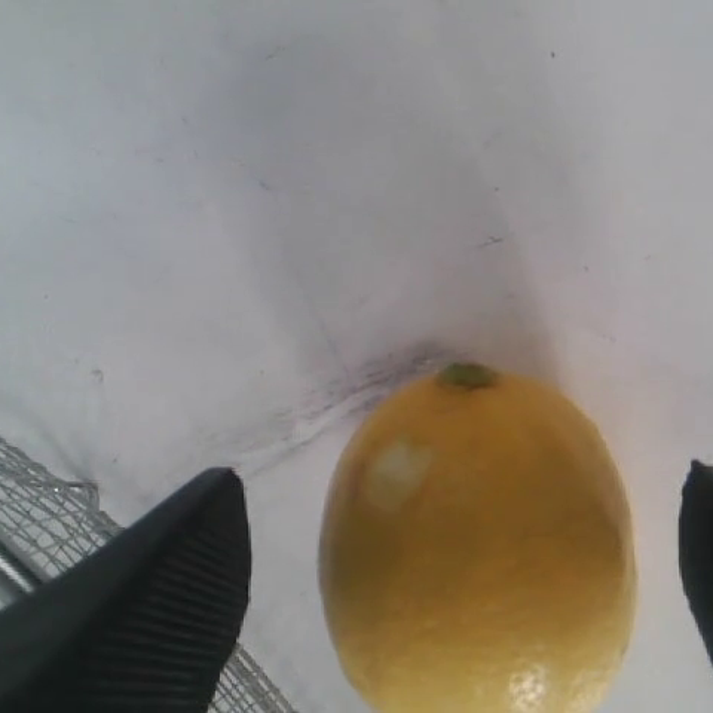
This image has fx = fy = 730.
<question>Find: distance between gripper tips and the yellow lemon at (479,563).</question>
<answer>0.6 inches</answer>
